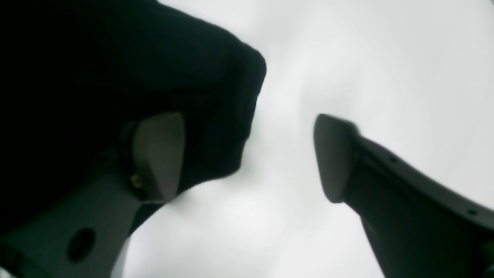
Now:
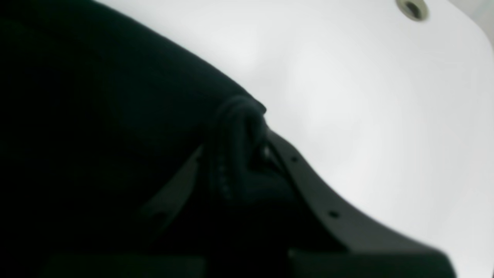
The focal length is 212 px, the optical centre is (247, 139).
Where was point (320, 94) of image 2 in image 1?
[344, 44]
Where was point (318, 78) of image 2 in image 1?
[346, 23]
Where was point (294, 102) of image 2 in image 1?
[312, 46]
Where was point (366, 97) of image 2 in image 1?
[394, 59]
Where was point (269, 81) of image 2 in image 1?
[287, 12]
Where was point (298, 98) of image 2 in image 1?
[317, 42]
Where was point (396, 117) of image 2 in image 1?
[419, 89]
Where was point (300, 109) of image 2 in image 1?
[317, 57]
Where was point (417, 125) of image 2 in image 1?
[438, 103]
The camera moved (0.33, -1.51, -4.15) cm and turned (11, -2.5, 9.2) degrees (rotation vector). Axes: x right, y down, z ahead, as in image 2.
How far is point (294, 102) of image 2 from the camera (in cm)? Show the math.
Same point in image 1: (312, 46)
Lens distortion: small
Corrected for the turn = (312, 46) rotated by (-11, 2.5, -9.2) degrees = (306, 81)
Disparity in y = 81 - 102 = -21 px
Pixels from centre = 81 - 139 = -58 px
Depth = (focal length * move down - pixels from centre * move ahead) / disparity = (212 * (-1.51) - (-58) * (-4.15)) / (-21) = (-320.12 - 240.7) / (-21) = -560.82 / (-21) = 26.7 cm
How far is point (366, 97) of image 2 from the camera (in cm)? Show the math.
Same point in image 1: (394, 59)
Lens distortion: small
Corrected for the turn = (394, 59) rotated by (-11, 2.5, -9.2) degrees = (387, 79)
Disparity in x = 387 - 366 = 21 px
Pixels from centre = 387 - 247 = 140 px
Depth = (focal length * move right - pixels from centre * move ahead) / disparity = (212 * 0.33 - 140 * (-4.15)) / 21 = (69.96 - (-581)) / 21 = 650.96 / 21 = 31.0 cm
